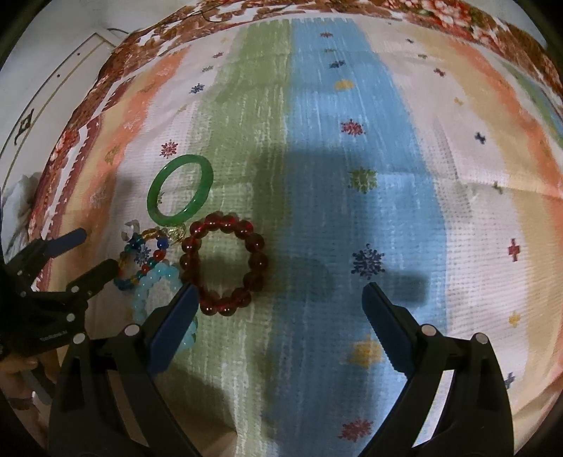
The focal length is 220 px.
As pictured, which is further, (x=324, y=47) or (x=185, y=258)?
(x=324, y=47)

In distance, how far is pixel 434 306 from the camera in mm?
110

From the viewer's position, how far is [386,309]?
0.084 metres

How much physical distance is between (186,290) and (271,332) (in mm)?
63

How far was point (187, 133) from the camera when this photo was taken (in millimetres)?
208

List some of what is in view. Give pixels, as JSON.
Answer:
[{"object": "multicoloured bead bracelet", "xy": [144, 258]}, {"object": "dark red bead bracelet", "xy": [223, 264]}, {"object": "small clear open ring", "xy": [128, 229]}, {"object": "pale blue bead bracelet", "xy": [158, 291]}]

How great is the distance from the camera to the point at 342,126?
0.170 metres

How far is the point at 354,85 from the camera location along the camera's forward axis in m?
0.185

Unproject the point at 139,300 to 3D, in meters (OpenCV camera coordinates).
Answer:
(-0.127, 0.065, 0.154)

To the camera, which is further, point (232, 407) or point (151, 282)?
point (151, 282)

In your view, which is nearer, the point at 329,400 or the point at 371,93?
the point at 329,400

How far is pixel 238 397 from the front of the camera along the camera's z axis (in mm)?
116

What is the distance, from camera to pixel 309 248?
0.470 feet

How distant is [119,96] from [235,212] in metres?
0.504

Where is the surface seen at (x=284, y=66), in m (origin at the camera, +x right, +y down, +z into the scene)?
(0.004, -0.207, 0.221)

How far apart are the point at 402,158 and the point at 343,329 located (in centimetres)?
13.6

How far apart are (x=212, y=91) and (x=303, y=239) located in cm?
22.7

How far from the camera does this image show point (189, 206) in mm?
174
